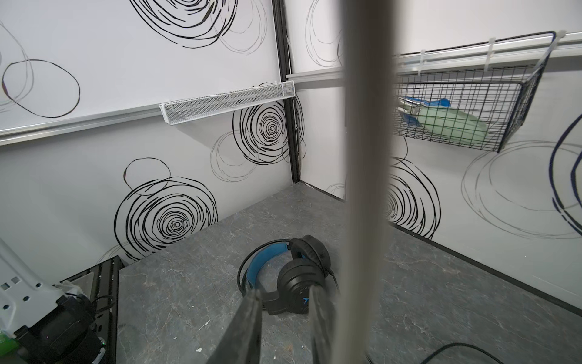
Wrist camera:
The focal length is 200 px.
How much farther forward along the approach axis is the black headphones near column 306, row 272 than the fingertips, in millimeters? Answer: 217 mm
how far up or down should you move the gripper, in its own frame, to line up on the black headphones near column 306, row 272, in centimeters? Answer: down by 24.0 cm
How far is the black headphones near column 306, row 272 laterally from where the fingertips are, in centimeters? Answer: right by 4.5 cm
